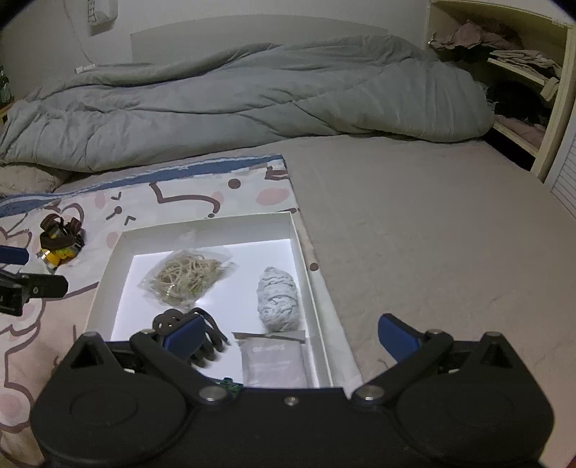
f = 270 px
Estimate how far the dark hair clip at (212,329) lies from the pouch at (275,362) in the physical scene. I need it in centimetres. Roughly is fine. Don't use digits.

eight centimetres

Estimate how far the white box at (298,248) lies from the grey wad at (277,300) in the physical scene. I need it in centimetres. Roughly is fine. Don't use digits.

eight centimetres

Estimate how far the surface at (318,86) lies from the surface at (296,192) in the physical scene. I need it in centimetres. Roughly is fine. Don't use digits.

thirty-eight centimetres

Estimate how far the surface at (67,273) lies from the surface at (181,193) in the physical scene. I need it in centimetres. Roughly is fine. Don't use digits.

twenty-eight centimetres

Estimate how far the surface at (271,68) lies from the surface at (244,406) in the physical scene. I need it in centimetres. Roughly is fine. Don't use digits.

ninety-seven centimetres

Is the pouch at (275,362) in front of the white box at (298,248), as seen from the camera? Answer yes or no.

yes

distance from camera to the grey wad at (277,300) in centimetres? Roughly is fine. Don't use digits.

twenty-nine centimetres

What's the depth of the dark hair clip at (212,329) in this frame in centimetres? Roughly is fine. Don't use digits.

twenty-eight centimetres

